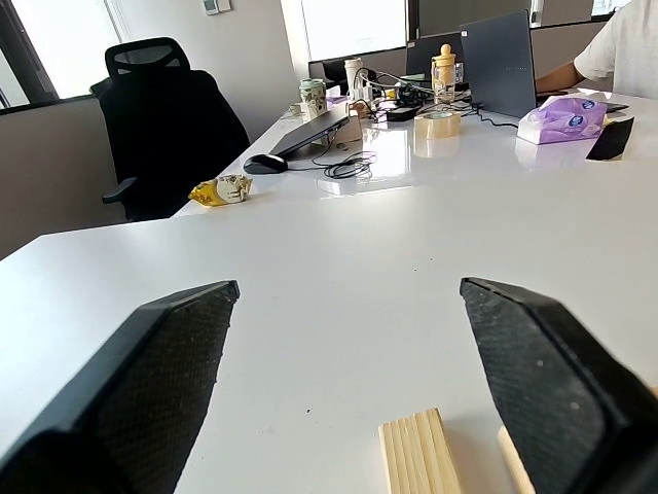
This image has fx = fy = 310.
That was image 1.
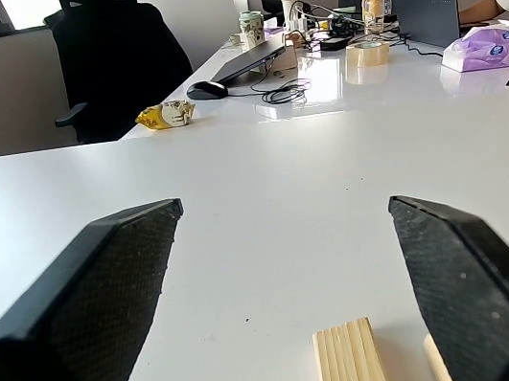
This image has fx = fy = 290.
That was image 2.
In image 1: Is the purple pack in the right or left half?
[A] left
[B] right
[B]
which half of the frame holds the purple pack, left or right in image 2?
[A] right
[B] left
[A]
